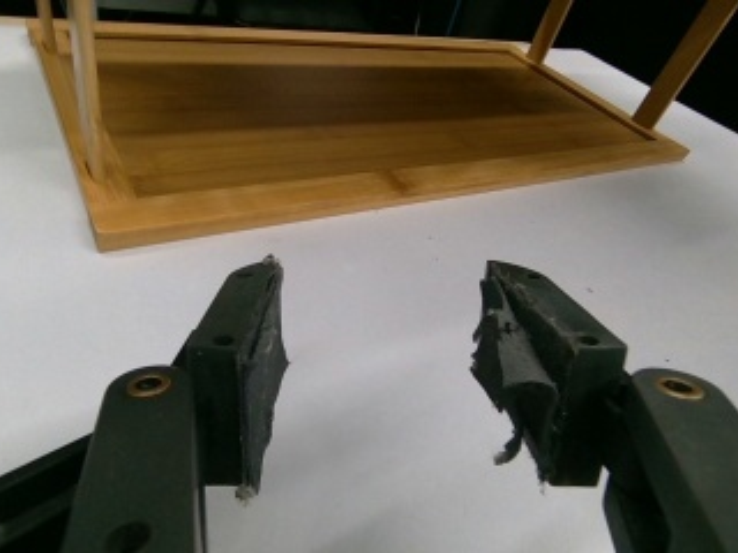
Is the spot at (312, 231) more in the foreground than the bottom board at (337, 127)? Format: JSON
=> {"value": true}
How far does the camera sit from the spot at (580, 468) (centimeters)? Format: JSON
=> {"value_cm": 8.0}
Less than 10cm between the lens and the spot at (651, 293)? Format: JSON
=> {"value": false}
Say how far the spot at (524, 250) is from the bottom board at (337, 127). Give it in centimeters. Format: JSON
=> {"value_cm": 13.8}
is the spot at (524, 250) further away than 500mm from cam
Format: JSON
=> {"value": false}
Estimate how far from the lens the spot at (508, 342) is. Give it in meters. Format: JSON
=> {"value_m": 0.089}
